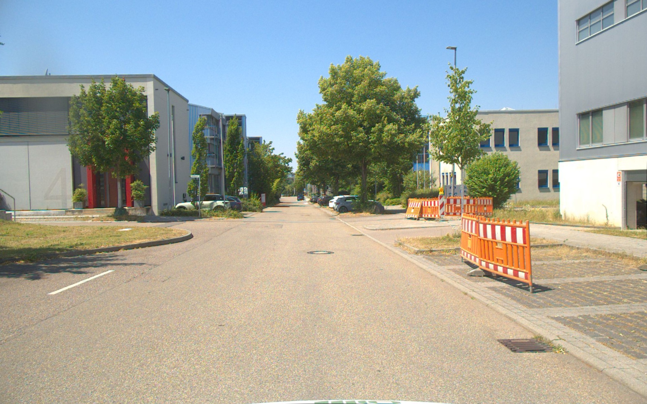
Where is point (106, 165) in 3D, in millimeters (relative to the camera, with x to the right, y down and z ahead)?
(-13833, -1999, 33813)

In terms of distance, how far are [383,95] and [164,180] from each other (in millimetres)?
17655

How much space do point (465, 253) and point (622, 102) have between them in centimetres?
1731

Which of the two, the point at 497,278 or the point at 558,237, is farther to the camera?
the point at 558,237

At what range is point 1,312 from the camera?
7818 millimetres

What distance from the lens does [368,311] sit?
766cm

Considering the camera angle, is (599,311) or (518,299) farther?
(518,299)

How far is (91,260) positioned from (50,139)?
28836 millimetres

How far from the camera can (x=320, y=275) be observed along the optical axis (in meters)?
11.2

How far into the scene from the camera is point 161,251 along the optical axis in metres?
16.6

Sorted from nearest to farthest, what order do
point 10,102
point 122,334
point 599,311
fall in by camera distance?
point 122,334 < point 599,311 < point 10,102

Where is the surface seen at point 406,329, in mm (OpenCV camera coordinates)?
(960, 1533, 6676)

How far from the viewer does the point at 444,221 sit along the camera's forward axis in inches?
1093

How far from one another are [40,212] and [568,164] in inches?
1384

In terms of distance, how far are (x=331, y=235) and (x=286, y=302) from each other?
48.4 feet

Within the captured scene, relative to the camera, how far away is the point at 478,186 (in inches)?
1333

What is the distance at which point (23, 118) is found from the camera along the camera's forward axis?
38880 mm

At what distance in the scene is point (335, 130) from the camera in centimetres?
3941

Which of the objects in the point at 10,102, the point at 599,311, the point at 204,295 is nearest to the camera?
the point at 599,311

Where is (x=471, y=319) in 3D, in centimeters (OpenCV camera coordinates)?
(189, 152, 720)

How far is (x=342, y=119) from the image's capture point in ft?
126

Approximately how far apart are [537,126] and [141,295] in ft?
142

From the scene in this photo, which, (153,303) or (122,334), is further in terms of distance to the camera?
(153,303)
